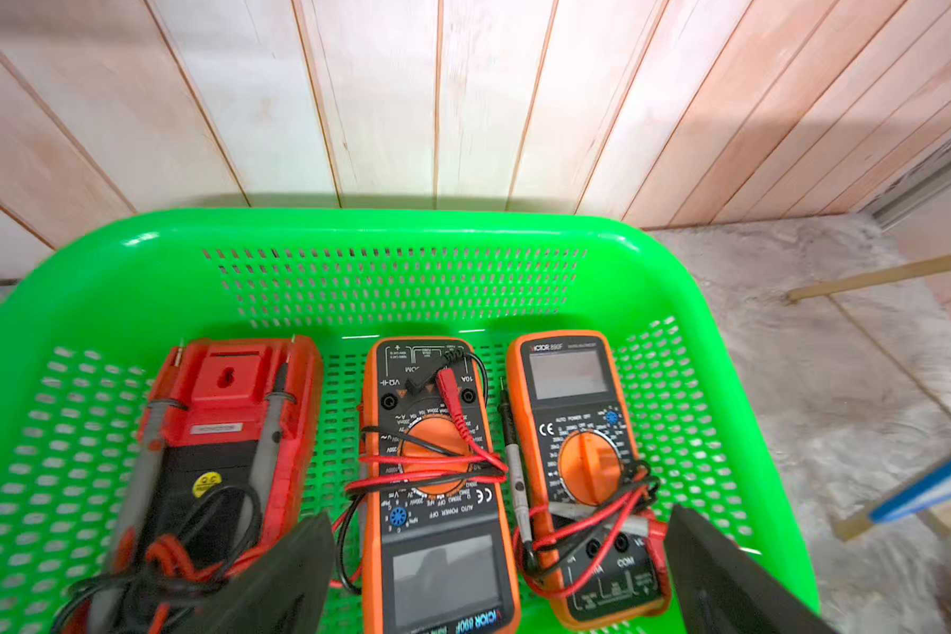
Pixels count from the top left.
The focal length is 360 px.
Along the tool's pointing axis, how far past the tip is the bright green perforated plastic basket at (347, 277)? Looks like 6.3 inches.
Identify whether the bright green perforated plastic basket at (347, 277) is left or right of the gripper in the image. Left, I think.
Operator question: is the orange multimeter at (570, 412) on the right of the gripper? (Y/N) Y
Is the orange-cased black-faced multimeter at (440, 566) less than 6 inches from the gripper's fingertips? (Y/N) Y
From where this photo was taken, how far away is the orange multimeter at (570, 412)? About 9.6 inches.
Compute the up-down displacement of the bright green perforated plastic basket at (347, 277) from the gripper's pointing axis in the gripper frame. Should be 0.3 inches up.
